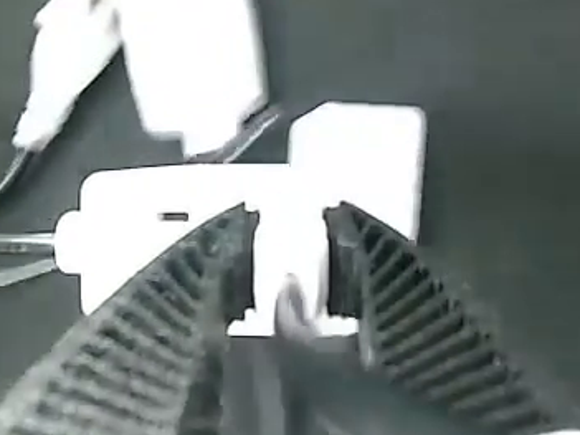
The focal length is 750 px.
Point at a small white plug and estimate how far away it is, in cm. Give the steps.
Pixel: (80, 40)
Endpoints: (36, 29), (97, 74)
Size in pixels = √((97 - 36)² + (74 - 29)²) = 76 px
Real size ≈ 2.1 cm
Distance from the camera = focal length × real size / size in pixels = 750 × 2.1 / 76 = 20.7 cm
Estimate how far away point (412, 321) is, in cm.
10.2
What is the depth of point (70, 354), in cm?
9.4
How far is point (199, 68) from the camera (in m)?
0.21
